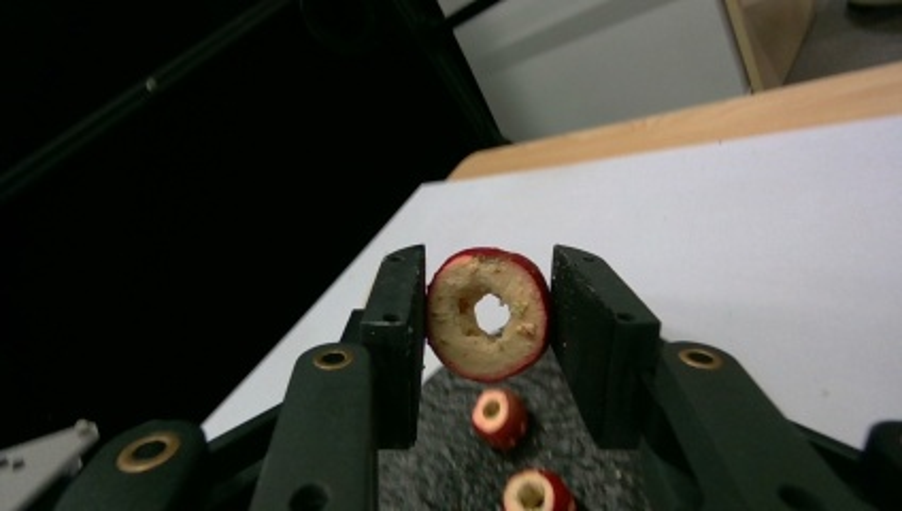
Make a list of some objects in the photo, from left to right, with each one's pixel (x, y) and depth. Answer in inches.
- dark gray textured mat: [449, 467]; 10.3 in
- dark gray textured mat: [841, 37]; 59.2 in

